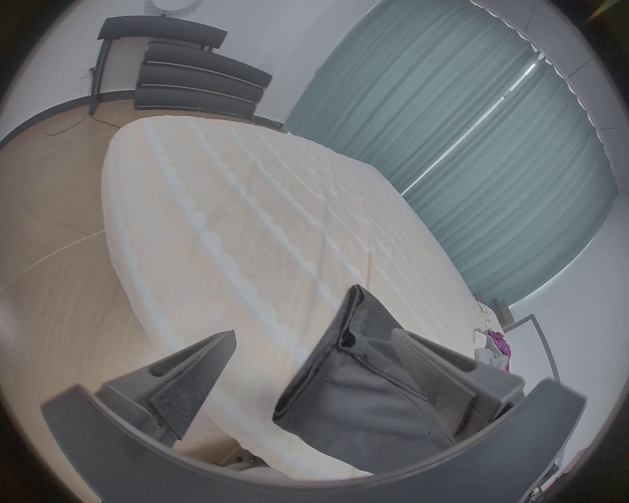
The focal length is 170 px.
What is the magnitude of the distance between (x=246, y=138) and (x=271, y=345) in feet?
1.223

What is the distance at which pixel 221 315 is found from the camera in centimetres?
12.2

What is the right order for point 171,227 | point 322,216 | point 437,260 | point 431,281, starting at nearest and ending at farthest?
point 171,227
point 322,216
point 431,281
point 437,260

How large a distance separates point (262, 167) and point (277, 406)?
33.0 cm

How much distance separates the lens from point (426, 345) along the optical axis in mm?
64

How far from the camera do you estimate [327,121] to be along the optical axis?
162.4 cm

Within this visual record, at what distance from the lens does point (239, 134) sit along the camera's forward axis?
0.292 metres

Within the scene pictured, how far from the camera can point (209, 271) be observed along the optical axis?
0.442 ft

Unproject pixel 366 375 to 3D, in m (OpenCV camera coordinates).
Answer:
(0.057, 0.134, 0.154)

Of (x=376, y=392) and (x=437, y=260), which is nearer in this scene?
(x=376, y=392)

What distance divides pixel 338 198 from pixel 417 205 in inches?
56.47

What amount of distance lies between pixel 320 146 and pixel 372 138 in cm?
124.1

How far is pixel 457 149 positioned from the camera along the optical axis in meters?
1.044

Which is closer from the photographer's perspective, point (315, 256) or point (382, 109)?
point (315, 256)

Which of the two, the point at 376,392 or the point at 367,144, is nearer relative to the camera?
the point at 376,392

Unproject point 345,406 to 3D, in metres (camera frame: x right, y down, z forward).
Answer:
(0.030, 0.148, 0.125)

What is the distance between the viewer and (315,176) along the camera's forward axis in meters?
0.385

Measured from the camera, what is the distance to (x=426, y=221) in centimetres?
142.5

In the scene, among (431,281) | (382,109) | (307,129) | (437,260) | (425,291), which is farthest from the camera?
(307,129)

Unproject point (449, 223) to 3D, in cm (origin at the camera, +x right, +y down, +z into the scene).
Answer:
(125.7, -25.6, 130.1)

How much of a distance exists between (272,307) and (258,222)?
0.341 feet

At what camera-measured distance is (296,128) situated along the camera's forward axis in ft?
6.117

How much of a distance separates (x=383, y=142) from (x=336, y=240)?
1663 millimetres
